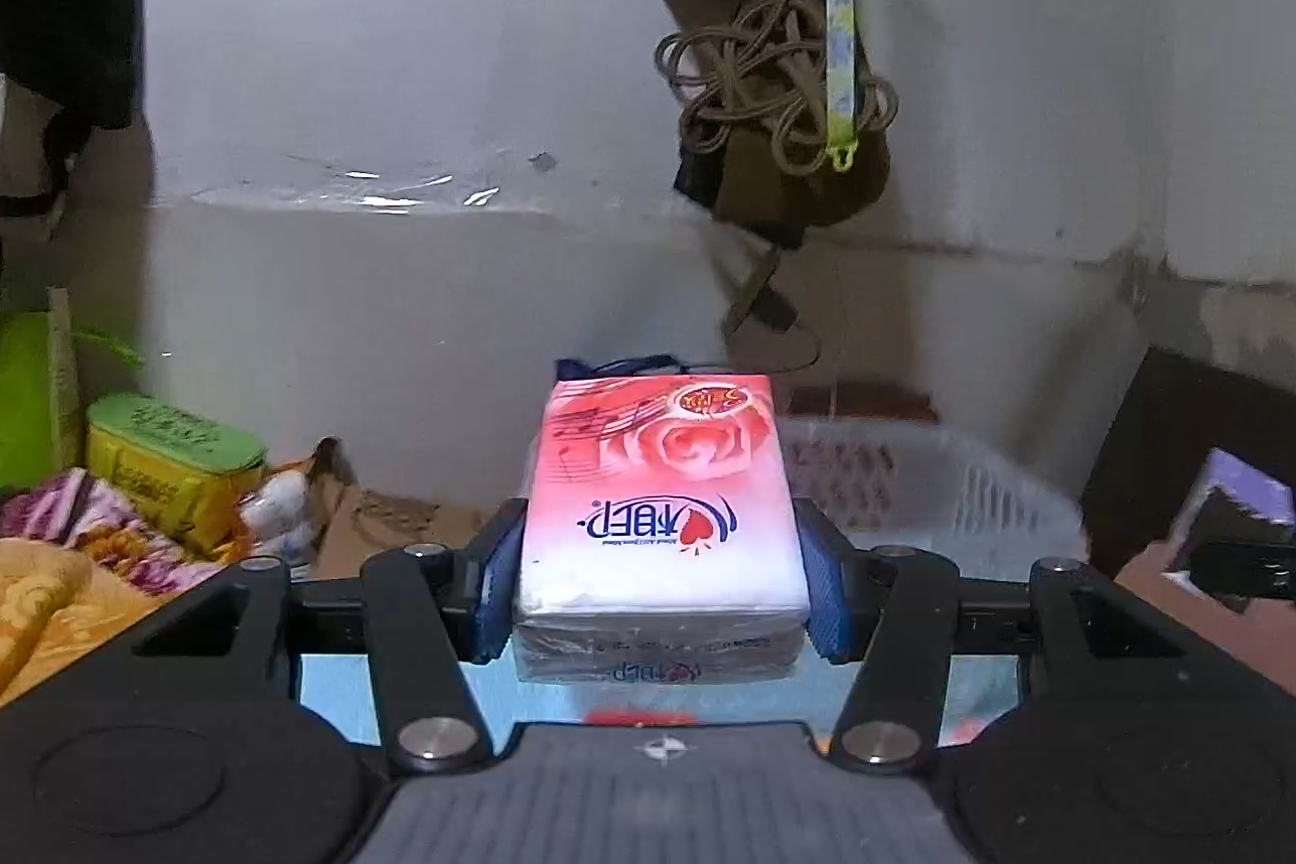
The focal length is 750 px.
Does the pink rose-print tissue pack stretch wider than 0.03 metres? yes
What's the range from the camera to the pink rose-print tissue pack? No need to be exact. Answer in a sentence. The pink rose-print tissue pack has a depth from the camera of 0.13 metres.
